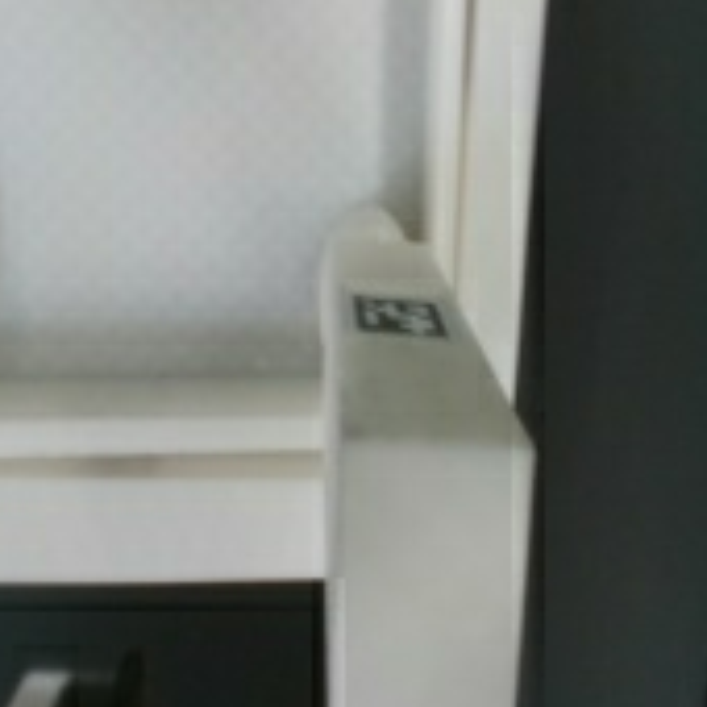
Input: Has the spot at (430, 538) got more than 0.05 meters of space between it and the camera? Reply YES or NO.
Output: YES.
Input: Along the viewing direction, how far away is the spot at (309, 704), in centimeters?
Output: ~26.0 centimeters.
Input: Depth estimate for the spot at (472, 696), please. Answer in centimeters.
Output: ~10.5 centimeters.
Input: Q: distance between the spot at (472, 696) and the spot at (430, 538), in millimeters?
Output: ~17 millimeters.
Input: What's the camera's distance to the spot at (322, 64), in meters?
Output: ~0.222 meters.
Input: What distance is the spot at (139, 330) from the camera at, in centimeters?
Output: ~23.0 centimeters.
